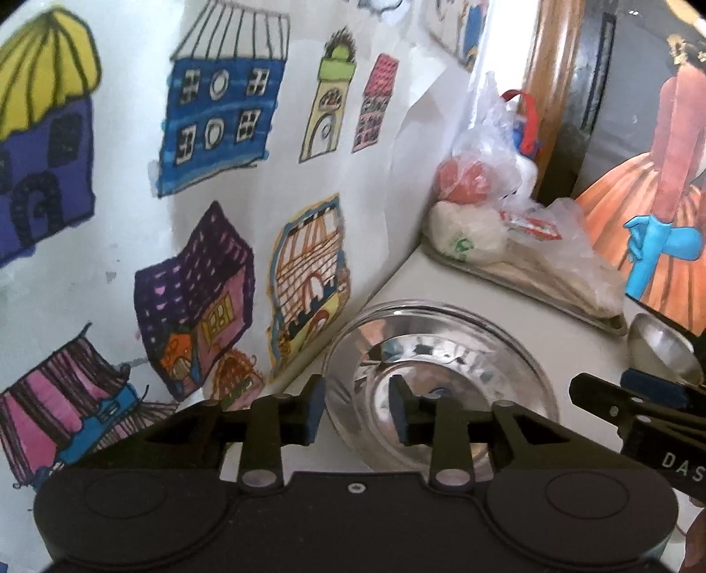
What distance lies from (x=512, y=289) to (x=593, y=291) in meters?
0.108

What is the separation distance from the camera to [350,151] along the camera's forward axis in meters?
0.174

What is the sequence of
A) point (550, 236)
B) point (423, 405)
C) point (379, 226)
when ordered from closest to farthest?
point (423, 405)
point (379, 226)
point (550, 236)

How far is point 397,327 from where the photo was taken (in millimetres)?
247

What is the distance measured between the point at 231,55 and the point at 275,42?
0.070ft

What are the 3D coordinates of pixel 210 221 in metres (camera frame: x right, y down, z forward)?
(-0.050, -0.028, 0.103)

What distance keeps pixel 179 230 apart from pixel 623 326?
1.566 ft

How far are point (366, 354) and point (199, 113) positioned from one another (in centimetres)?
17.8

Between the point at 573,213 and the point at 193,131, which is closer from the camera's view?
the point at 193,131

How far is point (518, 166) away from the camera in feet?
1.223

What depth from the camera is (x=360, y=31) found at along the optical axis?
0.120m

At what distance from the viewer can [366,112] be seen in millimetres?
169

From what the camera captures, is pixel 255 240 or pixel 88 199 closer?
pixel 88 199

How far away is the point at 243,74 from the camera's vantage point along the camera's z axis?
83 mm

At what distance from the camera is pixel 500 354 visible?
0.241 m

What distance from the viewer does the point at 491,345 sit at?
0.247 m

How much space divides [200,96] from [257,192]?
0.051 meters

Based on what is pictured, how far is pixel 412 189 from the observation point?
12.57 inches

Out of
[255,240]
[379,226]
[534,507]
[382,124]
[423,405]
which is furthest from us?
[379,226]

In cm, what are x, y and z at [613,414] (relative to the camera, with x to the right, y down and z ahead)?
(12.0, 5.2, 11.3)

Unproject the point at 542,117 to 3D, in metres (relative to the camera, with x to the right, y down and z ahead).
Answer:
(0.297, -0.296, 0.401)

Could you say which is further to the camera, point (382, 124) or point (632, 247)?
point (632, 247)
